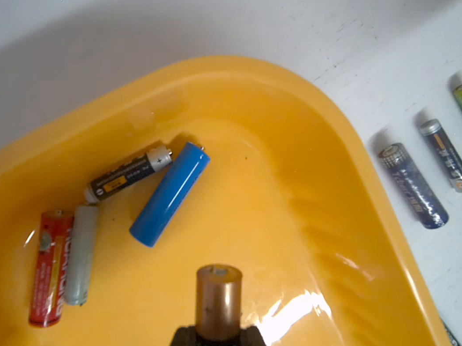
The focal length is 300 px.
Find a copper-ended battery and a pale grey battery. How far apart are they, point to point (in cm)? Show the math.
Copper-ended battery: pixel (218, 295), depth ~ 8.0 cm
Pale grey battery: pixel (81, 254), depth ~ 13.7 cm
Difference across the image ~ 6.4 cm
Depth difference = 13.7 - 8.0 = 5.7 cm
Distance = sqrt(difference across the image**2 + depth difference**2) = sqrt(6.4**2 + 5.7**2) = 8.6 cm
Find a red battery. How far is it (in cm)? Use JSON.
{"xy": [49, 268], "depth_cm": 13.2}
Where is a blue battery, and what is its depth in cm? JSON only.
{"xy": [170, 193], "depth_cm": 13.7}
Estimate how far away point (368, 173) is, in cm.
10.7
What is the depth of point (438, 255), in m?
0.173
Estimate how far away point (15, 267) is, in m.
0.138
